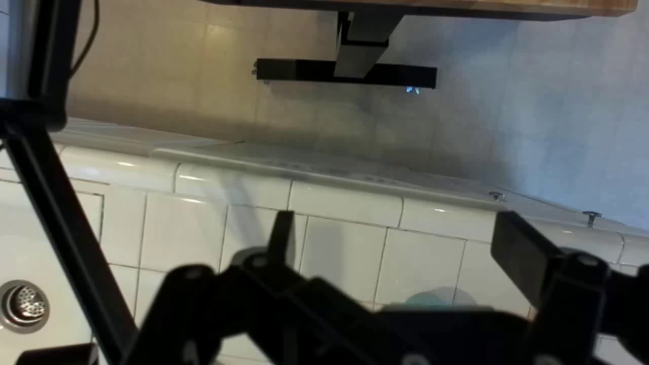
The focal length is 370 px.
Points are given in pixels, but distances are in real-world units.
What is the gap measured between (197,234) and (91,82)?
1.155 m

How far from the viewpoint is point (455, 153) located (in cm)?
140.0

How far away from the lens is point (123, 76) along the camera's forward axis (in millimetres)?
1341

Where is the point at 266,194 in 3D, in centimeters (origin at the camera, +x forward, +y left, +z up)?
(50.9, 8.1, -1.5)

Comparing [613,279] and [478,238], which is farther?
[478,238]

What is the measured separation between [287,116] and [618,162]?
126.4cm

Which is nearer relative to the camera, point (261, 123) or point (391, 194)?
point (391, 194)

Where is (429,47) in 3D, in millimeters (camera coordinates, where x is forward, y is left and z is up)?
(1362, -380, 497)

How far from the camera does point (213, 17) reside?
131.9cm

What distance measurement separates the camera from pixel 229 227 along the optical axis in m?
0.513

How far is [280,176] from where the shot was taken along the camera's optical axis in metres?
0.519

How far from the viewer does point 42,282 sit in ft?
1.728

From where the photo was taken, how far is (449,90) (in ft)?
4.517

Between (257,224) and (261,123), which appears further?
(261,123)

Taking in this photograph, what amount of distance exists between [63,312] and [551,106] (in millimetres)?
1567

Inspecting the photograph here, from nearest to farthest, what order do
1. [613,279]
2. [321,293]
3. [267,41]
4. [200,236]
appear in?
[321,293]
[613,279]
[200,236]
[267,41]

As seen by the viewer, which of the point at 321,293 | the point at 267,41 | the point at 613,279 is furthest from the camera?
the point at 267,41

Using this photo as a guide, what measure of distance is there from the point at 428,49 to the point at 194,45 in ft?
2.765

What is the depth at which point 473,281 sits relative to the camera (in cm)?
52.5

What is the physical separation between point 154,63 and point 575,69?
154.3cm

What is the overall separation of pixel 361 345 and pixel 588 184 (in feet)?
5.514

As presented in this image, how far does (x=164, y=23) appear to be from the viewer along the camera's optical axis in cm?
132.0

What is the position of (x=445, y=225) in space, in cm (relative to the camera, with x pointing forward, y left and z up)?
(51.6, -16.6, -5.9)
